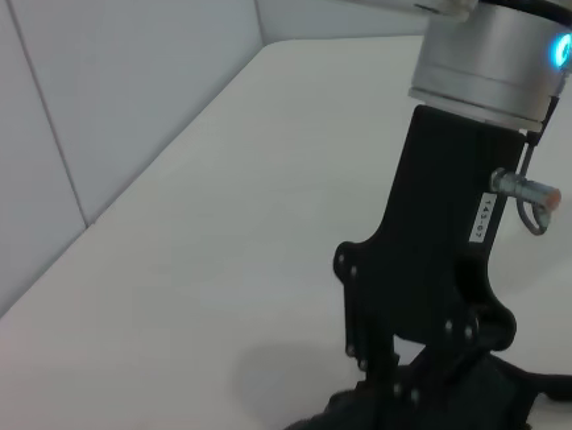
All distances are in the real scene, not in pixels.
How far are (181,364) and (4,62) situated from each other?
8.92 inches

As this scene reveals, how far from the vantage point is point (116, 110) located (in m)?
0.642

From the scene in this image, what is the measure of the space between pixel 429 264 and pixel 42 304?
316mm

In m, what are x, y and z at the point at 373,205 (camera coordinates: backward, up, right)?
(-0.586, 0.007, 0.064)

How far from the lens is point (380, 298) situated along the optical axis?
332 mm

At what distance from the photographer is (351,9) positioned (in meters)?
0.854

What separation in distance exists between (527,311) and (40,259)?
0.331m

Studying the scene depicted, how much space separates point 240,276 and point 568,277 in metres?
0.208

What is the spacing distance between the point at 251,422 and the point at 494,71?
0.740ft

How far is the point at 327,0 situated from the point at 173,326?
0.475 meters

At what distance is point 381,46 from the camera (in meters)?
0.849

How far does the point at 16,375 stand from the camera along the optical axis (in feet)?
1.598

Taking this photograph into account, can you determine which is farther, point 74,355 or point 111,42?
point 111,42

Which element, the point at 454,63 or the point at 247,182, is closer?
the point at 454,63

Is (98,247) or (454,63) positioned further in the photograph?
(98,247)

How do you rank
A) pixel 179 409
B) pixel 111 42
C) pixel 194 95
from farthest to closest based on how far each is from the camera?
pixel 194 95 > pixel 111 42 > pixel 179 409

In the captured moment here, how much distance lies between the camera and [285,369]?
45.4 centimetres

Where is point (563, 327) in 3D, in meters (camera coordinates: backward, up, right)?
(-0.447, -0.063, 0.154)

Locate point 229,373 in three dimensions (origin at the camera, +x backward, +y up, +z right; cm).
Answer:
(-45.8, -8.9, -3.1)

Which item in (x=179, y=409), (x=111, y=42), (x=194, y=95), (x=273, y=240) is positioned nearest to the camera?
(x=179, y=409)

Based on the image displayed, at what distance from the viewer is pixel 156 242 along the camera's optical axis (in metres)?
0.589

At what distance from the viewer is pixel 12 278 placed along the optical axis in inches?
21.64

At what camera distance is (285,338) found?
476 mm
